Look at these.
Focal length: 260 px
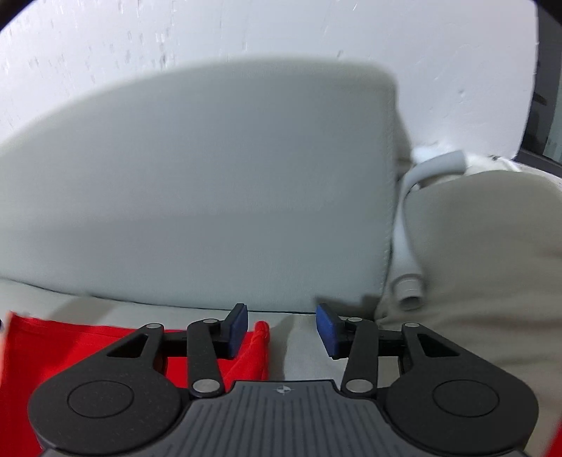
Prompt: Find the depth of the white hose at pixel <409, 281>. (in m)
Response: around 0.234 metres

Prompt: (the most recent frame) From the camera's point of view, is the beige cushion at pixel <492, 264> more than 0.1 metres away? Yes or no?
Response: yes

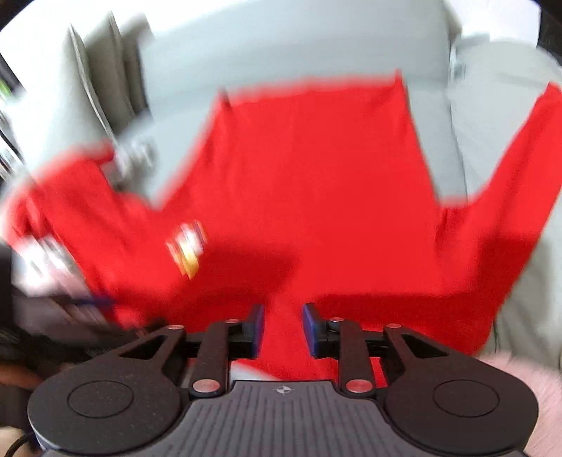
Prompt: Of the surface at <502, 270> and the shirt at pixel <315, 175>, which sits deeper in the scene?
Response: the shirt at pixel <315, 175>

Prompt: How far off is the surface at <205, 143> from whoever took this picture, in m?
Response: around 0.424 metres

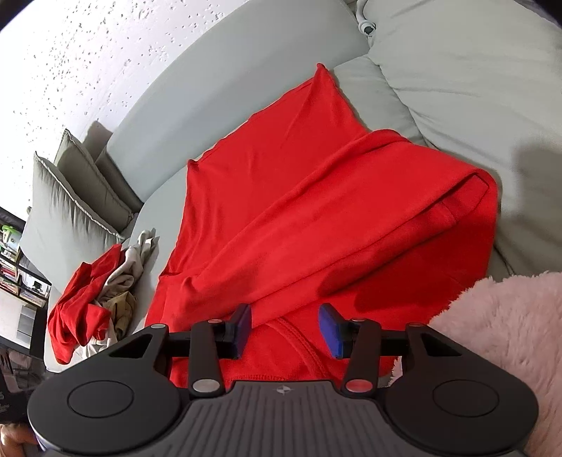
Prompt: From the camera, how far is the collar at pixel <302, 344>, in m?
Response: around 0.184 metres

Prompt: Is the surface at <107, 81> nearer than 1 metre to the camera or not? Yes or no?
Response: yes

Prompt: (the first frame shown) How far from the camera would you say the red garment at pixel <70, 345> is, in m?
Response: around 0.206 metres

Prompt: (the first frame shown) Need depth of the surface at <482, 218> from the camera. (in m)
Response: around 0.219 metres

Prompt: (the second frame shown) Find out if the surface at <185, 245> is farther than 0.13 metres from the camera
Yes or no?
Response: yes

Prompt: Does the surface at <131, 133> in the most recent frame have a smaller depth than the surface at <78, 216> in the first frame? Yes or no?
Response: no

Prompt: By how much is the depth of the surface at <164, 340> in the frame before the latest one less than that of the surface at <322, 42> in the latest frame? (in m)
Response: 0.356 metres

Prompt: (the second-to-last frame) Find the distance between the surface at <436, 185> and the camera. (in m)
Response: around 0.287 metres

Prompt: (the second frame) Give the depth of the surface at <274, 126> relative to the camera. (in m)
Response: around 0.403 metres

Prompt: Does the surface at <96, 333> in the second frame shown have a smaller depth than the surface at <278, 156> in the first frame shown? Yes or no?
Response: yes

